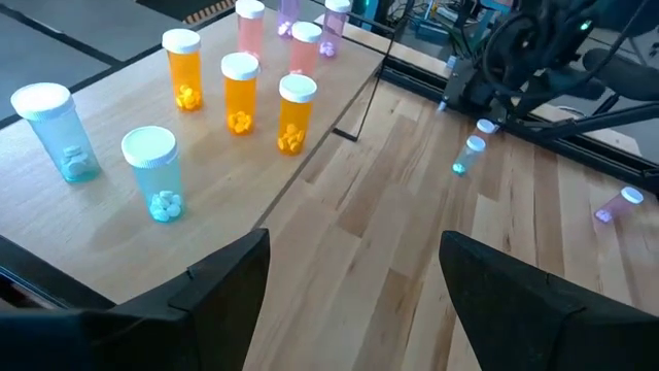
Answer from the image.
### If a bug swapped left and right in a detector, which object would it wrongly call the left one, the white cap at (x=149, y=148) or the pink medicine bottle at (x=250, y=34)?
the pink medicine bottle

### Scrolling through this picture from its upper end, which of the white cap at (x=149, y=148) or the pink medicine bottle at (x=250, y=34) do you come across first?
the pink medicine bottle

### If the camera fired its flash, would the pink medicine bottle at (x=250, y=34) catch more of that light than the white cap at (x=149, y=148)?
no

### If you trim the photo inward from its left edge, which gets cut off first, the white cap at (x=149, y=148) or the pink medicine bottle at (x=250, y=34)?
the white cap

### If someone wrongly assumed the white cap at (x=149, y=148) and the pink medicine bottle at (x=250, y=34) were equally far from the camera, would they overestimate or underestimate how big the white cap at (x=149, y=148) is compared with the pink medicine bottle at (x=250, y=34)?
overestimate

